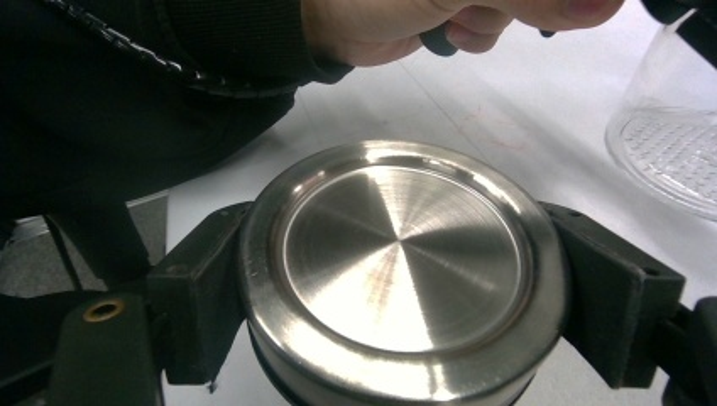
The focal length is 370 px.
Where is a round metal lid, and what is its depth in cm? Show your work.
Pixel: (401, 276)
Endpoints: (242, 273), (563, 273)
Span in pixels = 563 − 242 = 321 px
Actual span ≈ 6.3 cm
Distance = focal length × actual span / span in pixels = 370 × 6.3 / 321 = 7.3 cm
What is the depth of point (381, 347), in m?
0.062
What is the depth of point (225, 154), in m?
0.241
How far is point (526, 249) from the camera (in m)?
0.075
